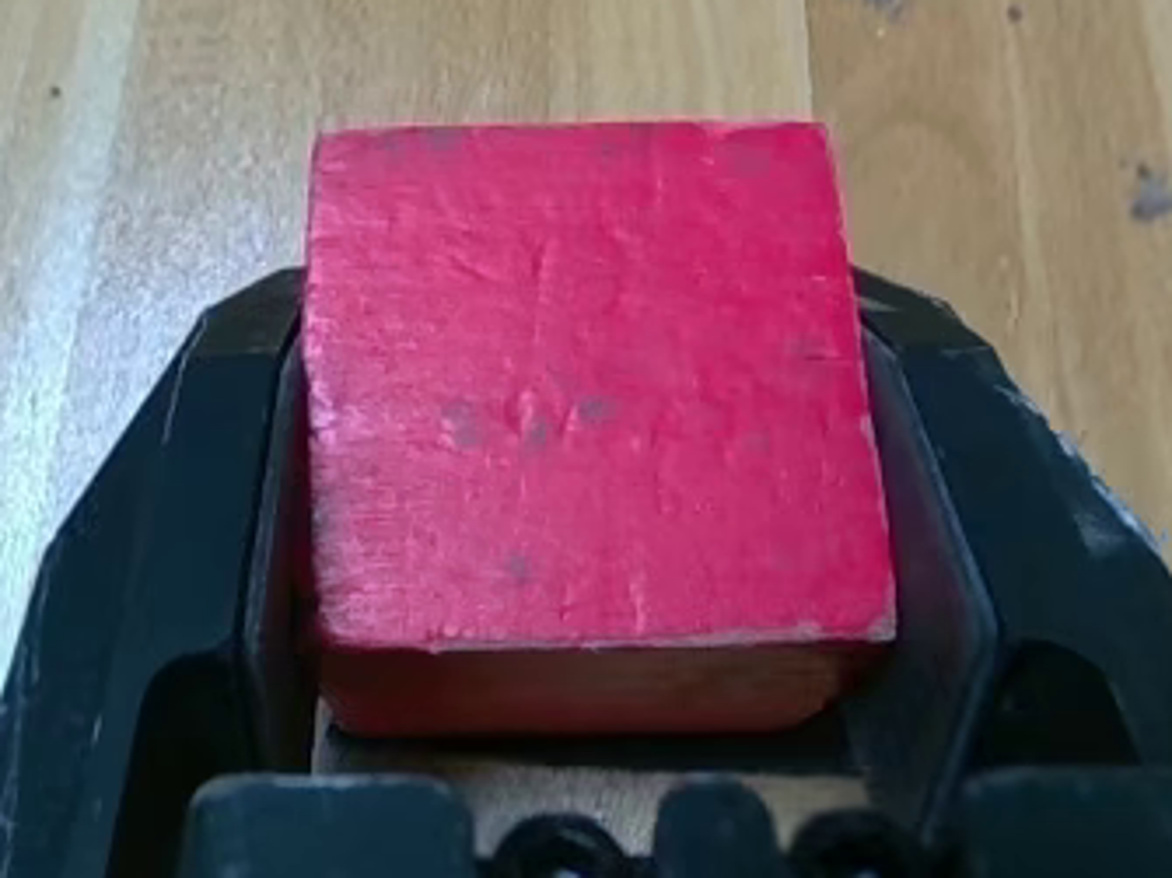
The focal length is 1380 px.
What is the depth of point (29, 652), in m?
0.082
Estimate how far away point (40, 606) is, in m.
0.085
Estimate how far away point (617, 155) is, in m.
0.115
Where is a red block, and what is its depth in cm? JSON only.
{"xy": [599, 498], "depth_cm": 10.2}
